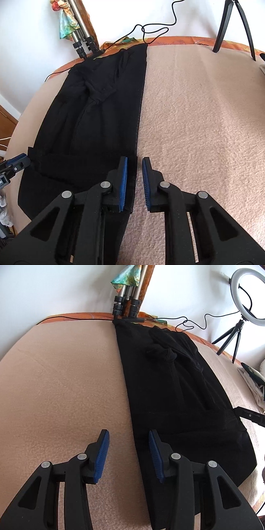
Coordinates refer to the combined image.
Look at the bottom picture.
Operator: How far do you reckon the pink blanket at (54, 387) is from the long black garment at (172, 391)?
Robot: Approx. 165mm
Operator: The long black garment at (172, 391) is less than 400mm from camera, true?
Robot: Yes
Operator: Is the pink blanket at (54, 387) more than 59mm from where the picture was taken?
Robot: Yes
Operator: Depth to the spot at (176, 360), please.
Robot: Approx. 230mm
